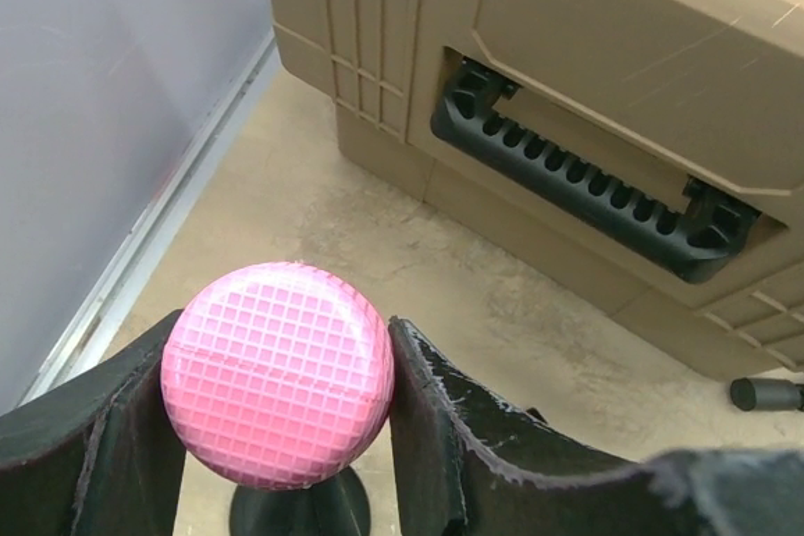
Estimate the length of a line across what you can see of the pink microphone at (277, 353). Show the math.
Real span ≈ 4.1 cm
Edges: (277, 262), (277, 489)
Span in pixels = 489 − 262 = 227 px
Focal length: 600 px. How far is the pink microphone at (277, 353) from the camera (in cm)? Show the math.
Distance = focal length × real span ÷ span in pixels = 600 × 4.1 ÷ 227 = 10.8 cm
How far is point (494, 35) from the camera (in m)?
0.26
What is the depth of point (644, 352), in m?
0.53
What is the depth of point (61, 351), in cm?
55.8
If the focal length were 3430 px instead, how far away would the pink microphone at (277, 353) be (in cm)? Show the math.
Distance = focal length × real span ÷ span in pixels = 3430 × 4.1 ÷ 227 = 62.0 cm
